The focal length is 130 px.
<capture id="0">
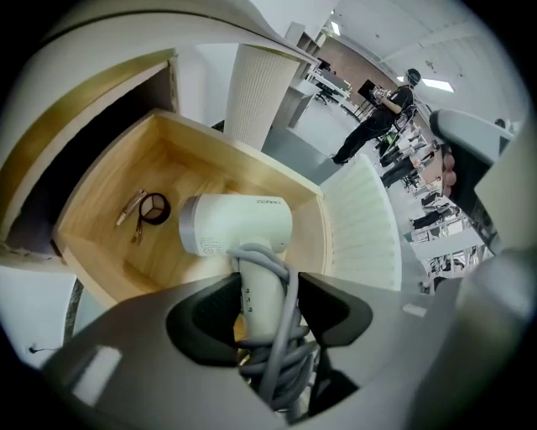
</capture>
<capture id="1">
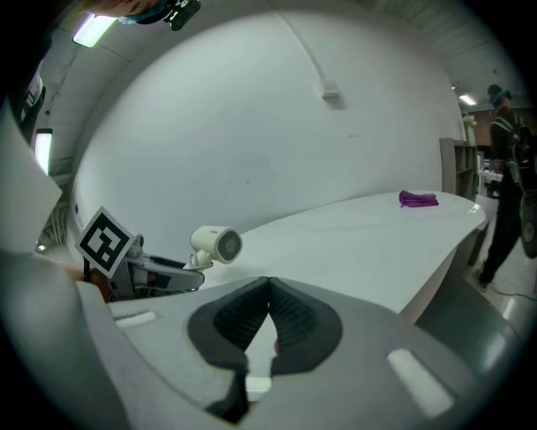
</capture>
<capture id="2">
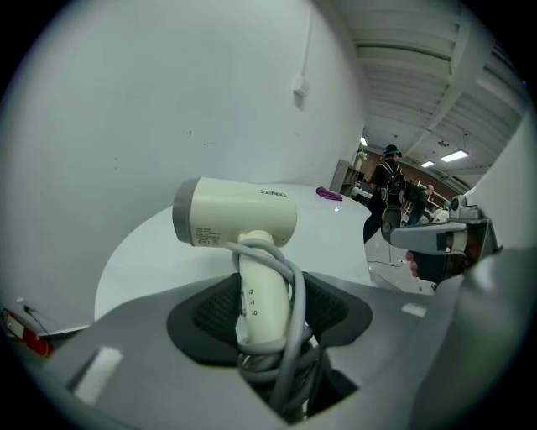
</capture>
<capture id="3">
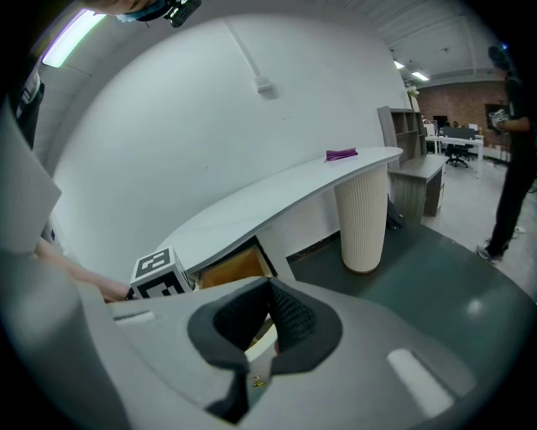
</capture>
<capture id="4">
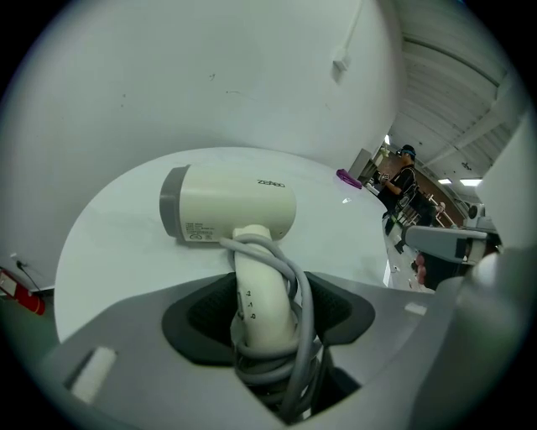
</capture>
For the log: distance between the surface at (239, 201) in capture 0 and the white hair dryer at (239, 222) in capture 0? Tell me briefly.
The distance is about 1.9 cm.

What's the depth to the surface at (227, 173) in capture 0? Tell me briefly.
About 19.2 cm from the camera.

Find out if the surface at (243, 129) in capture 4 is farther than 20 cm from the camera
Yes.

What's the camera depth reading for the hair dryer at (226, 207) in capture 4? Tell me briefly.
The depth is 9.7 cm.

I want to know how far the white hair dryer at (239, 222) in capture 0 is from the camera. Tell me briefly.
Estimated at 10.4 cm.

